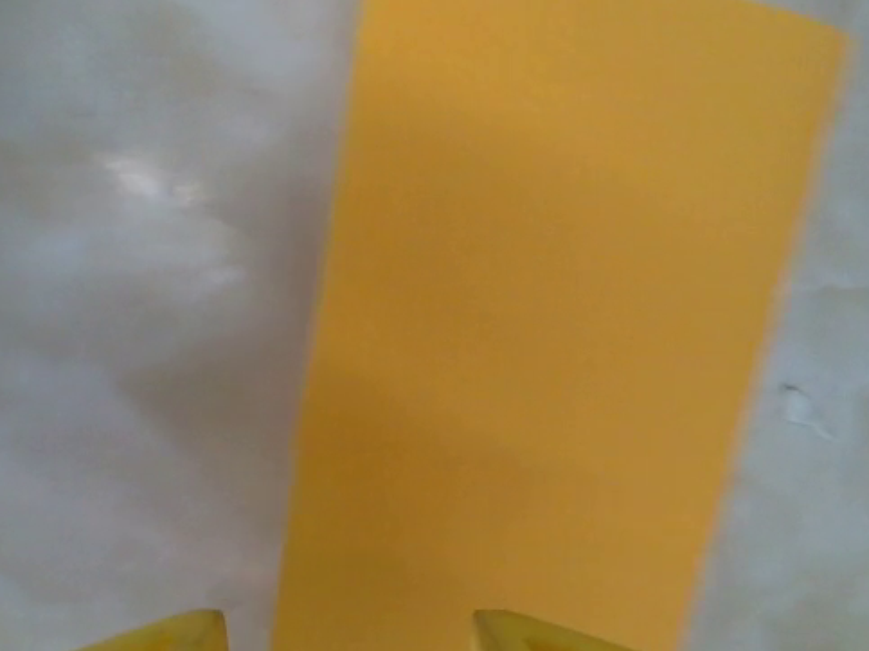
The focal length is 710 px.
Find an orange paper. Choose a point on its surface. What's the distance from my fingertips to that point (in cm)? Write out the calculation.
Where the fingertips would meet: at (350, 645), depth: about 9.3 cm
Orange paper: at (583, 137), depth: about 14.0 cm
Ahead = object depth - fingertip depth = 14.0 - 9.3 = 4.7 cm
Right of the fingertips: about 4.7 cm
Down from the fingertips: about -8.3 cm
Straight-line distance = sqrt(ahead^2 + right^2 + down^2) = sqrt(4.7^2 + 4.7^2 + (-8.3)^2) = 10.6 cm
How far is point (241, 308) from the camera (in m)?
0.14
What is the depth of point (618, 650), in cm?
7.8
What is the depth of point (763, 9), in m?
0.14
